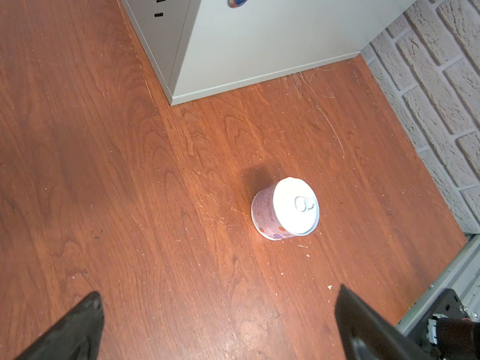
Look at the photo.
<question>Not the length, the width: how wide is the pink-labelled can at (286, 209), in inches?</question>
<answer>3.8</answer>
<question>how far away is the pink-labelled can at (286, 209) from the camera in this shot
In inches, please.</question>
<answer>12.4</answer>
